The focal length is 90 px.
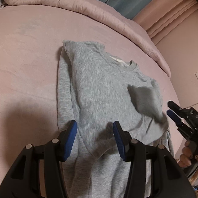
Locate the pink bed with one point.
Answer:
[12,68]

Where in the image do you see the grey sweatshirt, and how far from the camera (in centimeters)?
(103, 97), 14.0 centimeters

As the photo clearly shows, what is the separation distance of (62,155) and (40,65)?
139 mm

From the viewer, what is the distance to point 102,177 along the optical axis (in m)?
0.097

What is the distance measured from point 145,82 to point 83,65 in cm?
23.2

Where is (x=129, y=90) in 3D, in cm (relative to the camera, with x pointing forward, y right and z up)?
(20.6, 7.0, 2.0)

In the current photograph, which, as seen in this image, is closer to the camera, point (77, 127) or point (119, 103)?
point (77, 127)

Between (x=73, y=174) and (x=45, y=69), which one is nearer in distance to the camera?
(x=73, y=174)

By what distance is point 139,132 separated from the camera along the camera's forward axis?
0.161m

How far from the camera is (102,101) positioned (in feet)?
0.449

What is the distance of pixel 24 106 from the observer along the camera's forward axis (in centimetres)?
9.2

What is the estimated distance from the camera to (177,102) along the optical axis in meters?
0.616

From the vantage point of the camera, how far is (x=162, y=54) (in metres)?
1.202

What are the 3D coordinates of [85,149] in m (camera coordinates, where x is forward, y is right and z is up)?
(0.107, -0.017, -0.064)

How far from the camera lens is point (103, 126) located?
124mm

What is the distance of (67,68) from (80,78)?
0.125 ft

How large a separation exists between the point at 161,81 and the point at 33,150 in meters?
0.645

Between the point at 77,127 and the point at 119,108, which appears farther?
the point at 119,108

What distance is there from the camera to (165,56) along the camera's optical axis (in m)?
1.153
